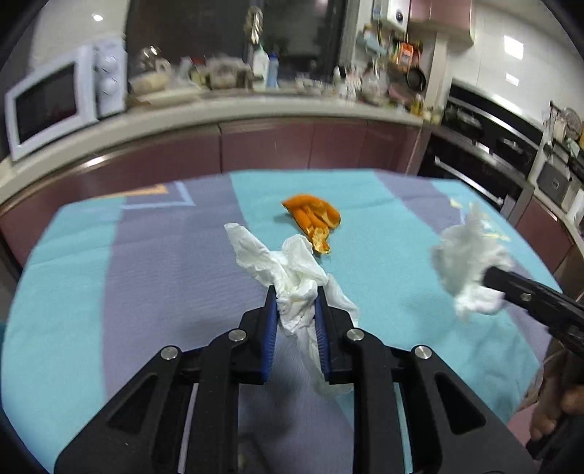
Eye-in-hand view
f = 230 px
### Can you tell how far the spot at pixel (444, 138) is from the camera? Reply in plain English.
Depth: 120.4 centimetres.

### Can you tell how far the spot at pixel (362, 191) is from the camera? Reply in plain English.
Depth: 35.4 centimetres.

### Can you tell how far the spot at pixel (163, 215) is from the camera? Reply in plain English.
Depth: 25.4 centimetres.

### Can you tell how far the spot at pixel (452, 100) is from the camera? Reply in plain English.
Depth: 134.1 centimetres.

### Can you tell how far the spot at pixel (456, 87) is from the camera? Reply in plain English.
Depth: 124.9 centimetres.

